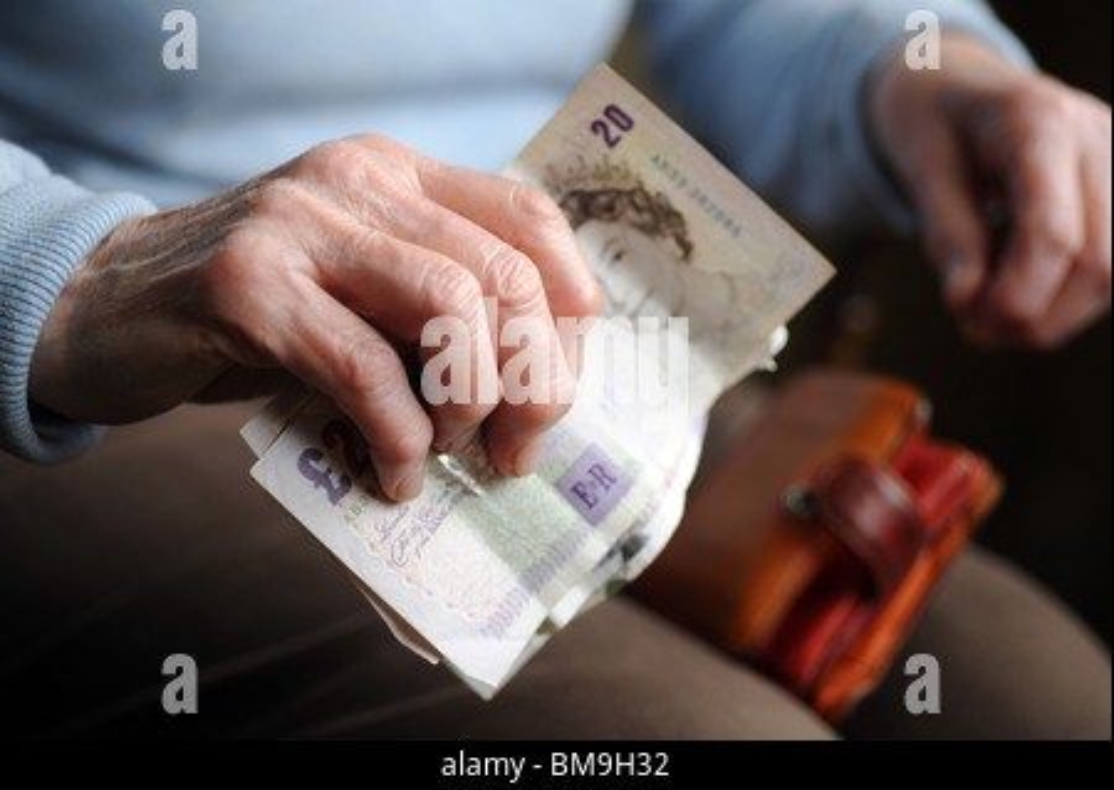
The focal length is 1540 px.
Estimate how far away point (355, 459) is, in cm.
37.2
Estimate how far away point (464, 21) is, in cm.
46.7
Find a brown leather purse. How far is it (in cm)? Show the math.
Position in the image: (823, 533)
Opposite edges: (724, 647), (927, 404)
Size in pixels = sqrt((927 - 724)^2 + (647 - 404)^2) = 317 px
Physical size: about 9.9 cm
Distance = focal length * physical size / size in pixels = 1540 * 9.9 / 317 = 48.1 cm
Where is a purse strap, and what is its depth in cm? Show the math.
Position in the image: (870, 516)
Opposite edges: (833, 459), (907, 570)
Size in pixels = sqrt((907 - 833)^2 + (570 - 459)^2) = 133 px
Physical size: about 4.1 cm
Distance = focal length * physical size / size in pixels = 1540 * 4.1 / 133 = 47.5 cm
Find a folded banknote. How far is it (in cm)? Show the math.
Position in the image: (615, 424)
Opposite edges: (397, 632), (734, 177)
Size in pixels = sqrt((734 - 397)^2 + (632 - 177)^2) = 566 px
Physical size: about 14.6 cm
Distance = focal length * physical size / size in pixels = 1540 * 14.6 / 566 = 39.7 cm
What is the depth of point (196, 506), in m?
0.457
